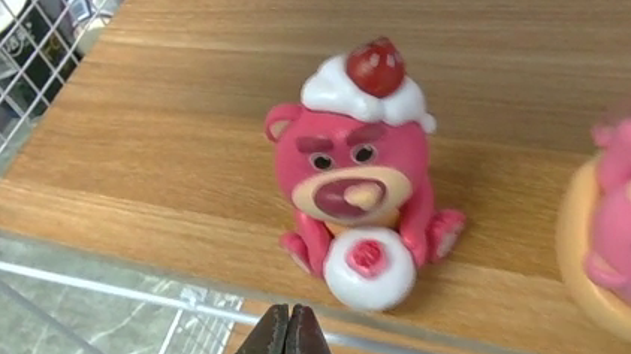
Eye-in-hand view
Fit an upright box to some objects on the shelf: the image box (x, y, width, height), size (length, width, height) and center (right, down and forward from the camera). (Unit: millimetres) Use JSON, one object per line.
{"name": "pink bear figurine", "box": [265, 37, 200, 241], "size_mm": [47, 27, 63], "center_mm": [11, 3, 147]}

